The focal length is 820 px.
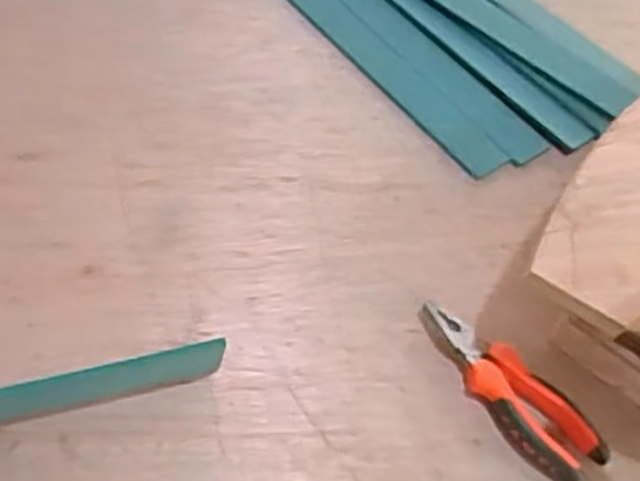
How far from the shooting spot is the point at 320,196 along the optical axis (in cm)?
80.6

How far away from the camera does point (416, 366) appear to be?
0.732 metres

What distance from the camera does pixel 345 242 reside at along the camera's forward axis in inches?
30.76

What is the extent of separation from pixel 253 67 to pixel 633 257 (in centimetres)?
41.7

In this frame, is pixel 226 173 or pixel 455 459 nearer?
pixel 455 459

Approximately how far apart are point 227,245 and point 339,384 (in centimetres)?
15.6

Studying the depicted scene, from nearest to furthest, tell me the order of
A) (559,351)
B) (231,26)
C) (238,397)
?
(238,397)
(559,351)
(231,26)

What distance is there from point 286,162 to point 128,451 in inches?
12.58

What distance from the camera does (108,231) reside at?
736mm

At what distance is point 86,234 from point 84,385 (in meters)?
0.159

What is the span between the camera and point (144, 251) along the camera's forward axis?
0.734m

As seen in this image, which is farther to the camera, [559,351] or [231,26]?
[231,26]

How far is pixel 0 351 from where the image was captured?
0.655 metres

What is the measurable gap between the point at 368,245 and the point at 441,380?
5.37 inches

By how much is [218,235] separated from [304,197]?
0.097m

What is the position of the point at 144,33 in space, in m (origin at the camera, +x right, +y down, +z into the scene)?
(-0.196, -0.231, 0.882)

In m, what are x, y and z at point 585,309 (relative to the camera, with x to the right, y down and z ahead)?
(0.192, 0.047, 0.648)

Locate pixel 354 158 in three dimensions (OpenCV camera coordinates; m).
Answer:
(0.034, -0.084, 0.846)

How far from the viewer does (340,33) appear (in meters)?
0.927

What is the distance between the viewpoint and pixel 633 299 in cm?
65.5

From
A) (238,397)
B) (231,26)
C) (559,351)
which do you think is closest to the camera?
(238,397)

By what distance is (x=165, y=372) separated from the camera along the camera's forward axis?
656mm
